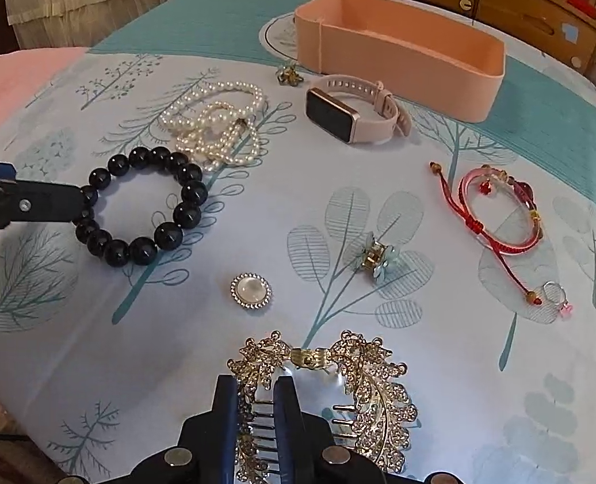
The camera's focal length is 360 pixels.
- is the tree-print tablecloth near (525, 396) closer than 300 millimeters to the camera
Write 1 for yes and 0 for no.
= 1
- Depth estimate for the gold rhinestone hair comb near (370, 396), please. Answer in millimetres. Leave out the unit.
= 134
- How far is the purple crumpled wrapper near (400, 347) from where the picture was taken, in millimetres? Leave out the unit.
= Not in this picture
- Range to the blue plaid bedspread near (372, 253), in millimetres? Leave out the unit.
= No blue plaid bedspread in this image
